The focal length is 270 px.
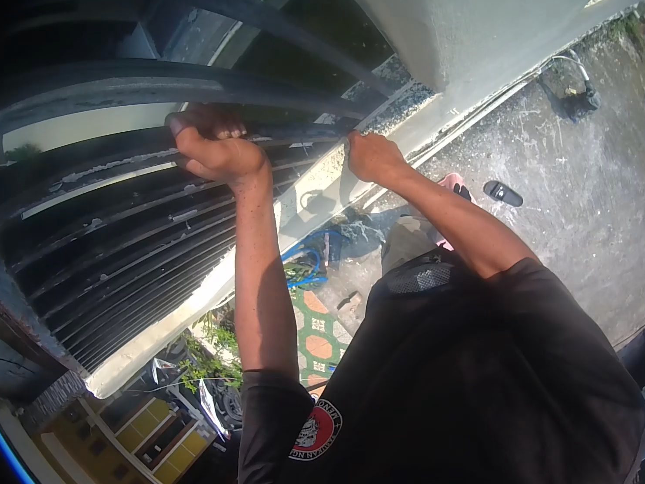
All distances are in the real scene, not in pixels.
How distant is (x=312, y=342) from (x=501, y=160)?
2.29 meters

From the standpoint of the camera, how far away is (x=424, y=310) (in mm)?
330

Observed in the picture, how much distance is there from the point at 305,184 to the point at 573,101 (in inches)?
66.03

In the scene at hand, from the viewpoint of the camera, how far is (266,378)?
0.984ft

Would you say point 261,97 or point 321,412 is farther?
point 321,412

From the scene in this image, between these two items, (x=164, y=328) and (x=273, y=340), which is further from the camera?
(x=164, y=328)

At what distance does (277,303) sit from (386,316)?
6.00 inches

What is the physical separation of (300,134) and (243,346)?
0.30 metres

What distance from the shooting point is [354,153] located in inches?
15.97

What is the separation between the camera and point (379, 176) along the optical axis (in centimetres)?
36.9

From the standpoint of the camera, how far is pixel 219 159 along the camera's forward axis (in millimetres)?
206

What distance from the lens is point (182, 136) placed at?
180 millimetres

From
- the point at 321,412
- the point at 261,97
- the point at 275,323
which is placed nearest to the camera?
the point at 261,97

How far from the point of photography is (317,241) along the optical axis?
2.08 metres

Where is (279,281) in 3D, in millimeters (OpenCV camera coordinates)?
(-51, 46, 314)

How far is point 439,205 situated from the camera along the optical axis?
1.055 feet

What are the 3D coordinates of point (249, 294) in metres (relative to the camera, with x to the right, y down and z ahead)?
(-0.085, 0.059, 0.296)

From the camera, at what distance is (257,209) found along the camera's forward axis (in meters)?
0.27

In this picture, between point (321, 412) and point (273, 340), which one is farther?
point (273, 340)

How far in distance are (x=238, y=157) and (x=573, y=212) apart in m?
1.98

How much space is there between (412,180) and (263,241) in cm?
21.2

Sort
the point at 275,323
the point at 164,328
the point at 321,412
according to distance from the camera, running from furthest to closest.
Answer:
the point at 164,328 > the point at 275,323 > the point at 321,412

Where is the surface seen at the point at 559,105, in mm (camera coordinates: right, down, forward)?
(1400, -851, 971)
